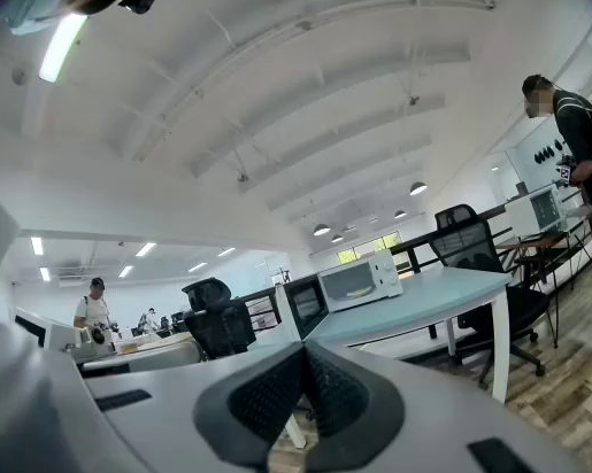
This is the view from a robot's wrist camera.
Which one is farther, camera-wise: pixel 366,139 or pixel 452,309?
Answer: pixel 366,139
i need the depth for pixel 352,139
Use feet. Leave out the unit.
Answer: 12.2
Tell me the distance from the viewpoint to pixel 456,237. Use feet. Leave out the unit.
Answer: 3.4
